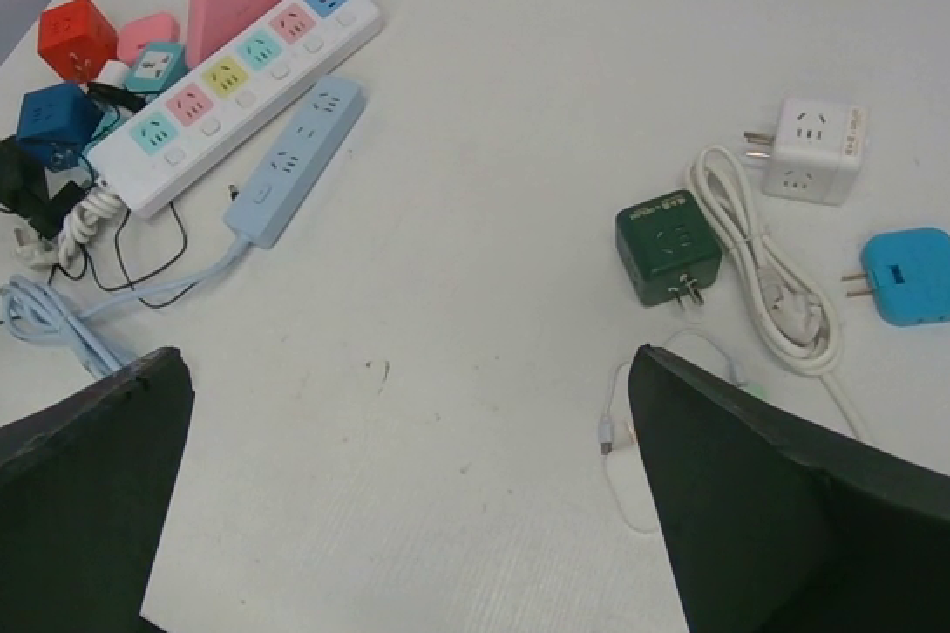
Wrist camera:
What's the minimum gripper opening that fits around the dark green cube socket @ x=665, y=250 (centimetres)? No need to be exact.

The breadth of the dark green cube socket @ x=665, y=250 is about 6 centimetres.

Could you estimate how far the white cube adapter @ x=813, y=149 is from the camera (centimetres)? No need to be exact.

Seen from the camera, the white cube adapter @ x=813, y=149 lies at a depth of 51 centimetres.

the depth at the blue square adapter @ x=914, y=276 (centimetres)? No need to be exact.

The blue square adapter @ x=914, y=276 lies at roughly 50 centimetres from the camera.

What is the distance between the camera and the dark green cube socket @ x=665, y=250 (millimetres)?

The depth of the dark green cube socket @ x=665, y=250 is 509 millimetres.

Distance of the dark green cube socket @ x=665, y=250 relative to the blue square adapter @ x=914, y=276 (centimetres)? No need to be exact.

The direct distance between the blue square adapter @ x=914, y=276 and the dark green cube socket @ x=665, y=250 works out to 17 centimetres.

